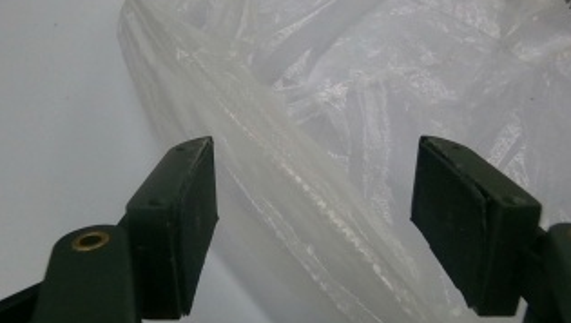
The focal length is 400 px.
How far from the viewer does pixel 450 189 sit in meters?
0.08

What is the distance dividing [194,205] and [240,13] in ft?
0.59

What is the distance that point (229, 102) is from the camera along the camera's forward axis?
20.2 cm

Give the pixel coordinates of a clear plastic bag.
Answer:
(345, 118)

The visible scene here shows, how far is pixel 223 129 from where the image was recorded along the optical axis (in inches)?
7.66

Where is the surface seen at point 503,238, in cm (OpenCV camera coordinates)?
(4.0, 1.4, 7.1)

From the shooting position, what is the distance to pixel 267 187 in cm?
17.5

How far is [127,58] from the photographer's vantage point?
23.6 centimetres

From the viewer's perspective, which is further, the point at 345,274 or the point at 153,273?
the point at 345,274

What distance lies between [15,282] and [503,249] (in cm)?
19.9

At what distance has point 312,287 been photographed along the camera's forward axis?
0.495ft

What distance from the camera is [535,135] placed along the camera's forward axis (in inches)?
6.12

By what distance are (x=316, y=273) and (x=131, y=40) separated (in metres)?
0.18

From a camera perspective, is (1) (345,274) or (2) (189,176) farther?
(1) (345,274)

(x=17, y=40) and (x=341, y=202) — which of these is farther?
(x=17, y=40)

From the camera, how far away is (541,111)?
159mm

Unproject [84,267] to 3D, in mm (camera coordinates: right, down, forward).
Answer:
(-31, 17, 62)
